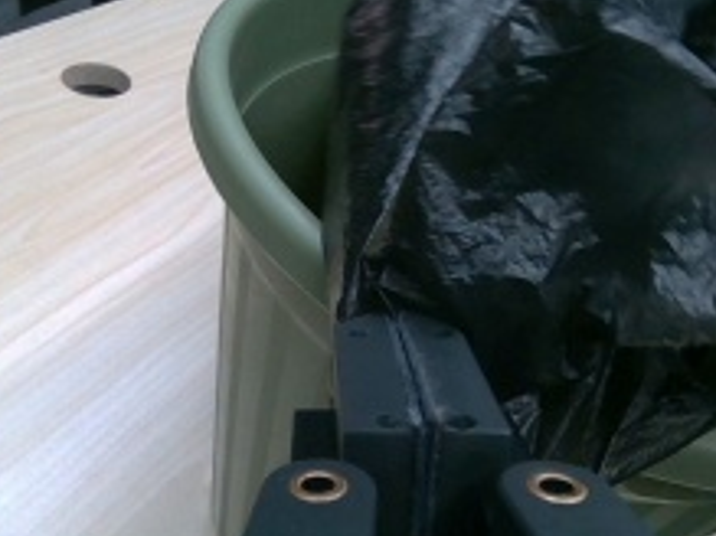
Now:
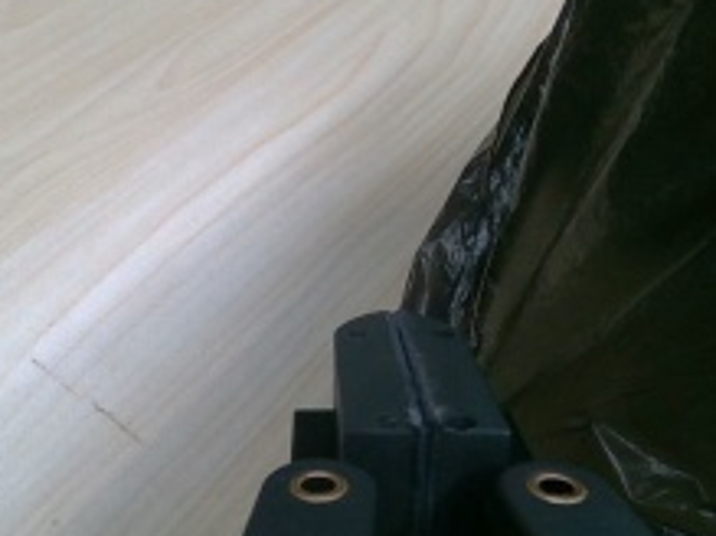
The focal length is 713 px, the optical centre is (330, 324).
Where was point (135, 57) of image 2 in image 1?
[7, 218]
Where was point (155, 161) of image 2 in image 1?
[15, 293]
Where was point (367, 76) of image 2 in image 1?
[195, 226]
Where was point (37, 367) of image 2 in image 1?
out of view
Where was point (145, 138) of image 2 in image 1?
[8, 277]
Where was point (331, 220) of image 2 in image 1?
[154, 331]
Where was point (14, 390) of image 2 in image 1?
out of view
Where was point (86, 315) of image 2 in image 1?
out of view
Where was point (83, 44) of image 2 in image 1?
out of view
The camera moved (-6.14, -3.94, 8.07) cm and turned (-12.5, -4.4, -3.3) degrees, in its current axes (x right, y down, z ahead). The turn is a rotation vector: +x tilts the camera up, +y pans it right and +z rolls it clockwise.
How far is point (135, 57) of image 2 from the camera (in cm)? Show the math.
Match in image 1: (7, 218)
Lens distortion: small
Corrected for the turn = (7, 218) rotated by (12.5, 4.4, 3.3) degrees = (65, 39)
Shift in x = 65 − 135 = -70 px
Pixels from centre = 65 − 330 = -265 px
Depth = (focal length × move right − pixels from centre × move ahead) ÷ shift = (713 × (-6.14) − (-265) × 8.07) ÷ (-70) = (-4377.82 − (-2138.55)) ÷ (-70) = -2239.27 ÷ (-70) = 32.0 cm
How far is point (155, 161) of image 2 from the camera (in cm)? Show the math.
Match in image 1: (15, 293)
Lens distortion: small
Corrected for the turn = (15, 293) rotated by (12.5, 4.4, 3.3) degrees = (75, 120)
Shift in x = 75 − 155 = -80 px
Pixels from centre = 75 − 330 = -255 px
Depth = (focal length × move right − pixels from centre × move ahead) ÷ shift = (713 × (-6.14) − (-255) × 8.07) ÷ (-80) = (-4377.82 − (-2057.85)) ÷ (-80) = -2319.97 ÷ (-80) = 29.0 cm
